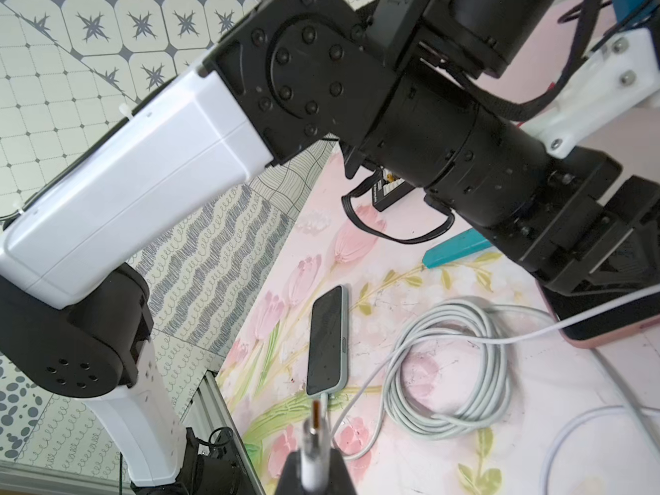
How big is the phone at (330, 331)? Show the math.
Real size: about 14.8 cm
Endpoints: (325, 393), (334, 287)
Size in pixels = sqrt((334 - 325)^2 + (393 - 287)^2) = 106 px
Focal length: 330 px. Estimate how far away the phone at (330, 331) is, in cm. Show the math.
Distance = focal length * real size / size in pixels = 330 * 14.8 / 106 = 46.1 cm
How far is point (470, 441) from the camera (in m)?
0.286
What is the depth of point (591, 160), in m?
0.177
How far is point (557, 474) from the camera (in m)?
0.233
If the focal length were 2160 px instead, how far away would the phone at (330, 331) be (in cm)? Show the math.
Distance = focal length * real size / size in pixels = 2160 * 14.8 / 106 = 301.6 cm
